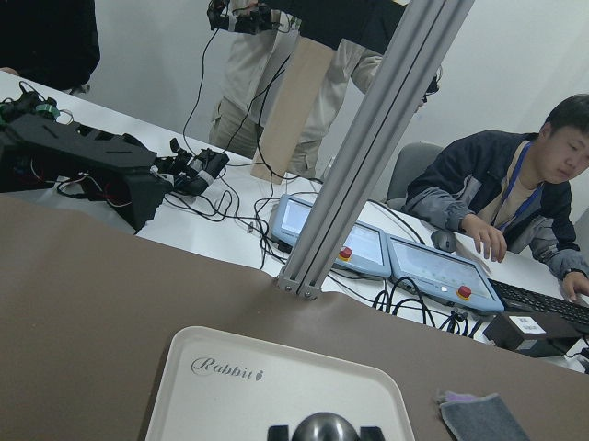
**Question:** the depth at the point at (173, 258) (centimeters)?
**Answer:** Depth: 64.1 centimeters.

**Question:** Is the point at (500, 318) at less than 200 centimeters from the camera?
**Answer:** Yes.

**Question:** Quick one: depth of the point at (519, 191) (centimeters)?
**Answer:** Close to 145.5 centimeters.

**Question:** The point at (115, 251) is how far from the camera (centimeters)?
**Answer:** It's about 60.8 centimeters away.

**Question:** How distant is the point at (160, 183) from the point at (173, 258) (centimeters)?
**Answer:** Estimated: 24.1 centimeters.

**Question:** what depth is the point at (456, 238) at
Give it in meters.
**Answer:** Somewhere near 1.423 meters.

